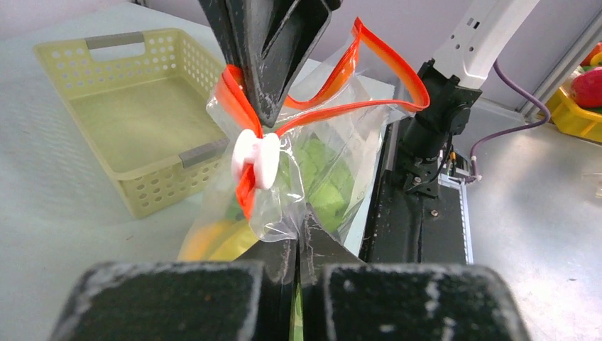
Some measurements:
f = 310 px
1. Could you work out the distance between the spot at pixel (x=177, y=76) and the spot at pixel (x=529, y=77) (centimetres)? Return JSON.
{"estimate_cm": 72.9}
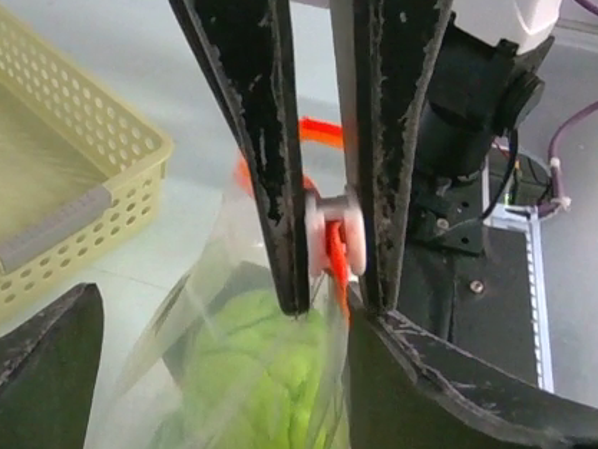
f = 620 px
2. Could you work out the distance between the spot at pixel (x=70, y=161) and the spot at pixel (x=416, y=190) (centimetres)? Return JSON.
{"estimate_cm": 28.8}
